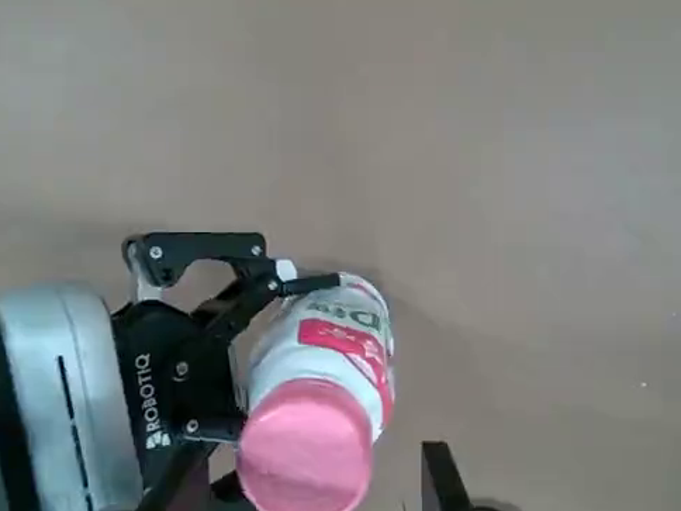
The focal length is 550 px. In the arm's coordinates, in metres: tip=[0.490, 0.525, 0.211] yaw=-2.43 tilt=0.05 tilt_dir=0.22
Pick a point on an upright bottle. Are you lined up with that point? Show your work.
Upright bottle: pixel (320, 379)
Where the gripper would land: (318, 459)
Offset right in the picture ≈ -0.001 m
Offset up in the picture ≈ 0.018 m
Picture right, in the arm's axes = (cos(yaw), sin(yaw)) = (cos(-2.43), sin(-2.43)) = (-0.757, -0.653)
Picture up, in the arm's axes = (-sin(yaw), cos(yaw)) = (0.653, -0.757)
Move = offset right × picture right + offset up × picture up = -0.001 × (-0.757, -0.653) + 0.018 × (0.653, -0.757) = (0.013, -0.013) m
Target = tip + move = (0.490, 0.525) + (0.013, -0.013) = (0.503, 0.512) m
Length of the move = √(0.013² + (-0.013)²) = 0.018 m
Lined up (within 0.02 m)? 0.018 < 0.02, so yes
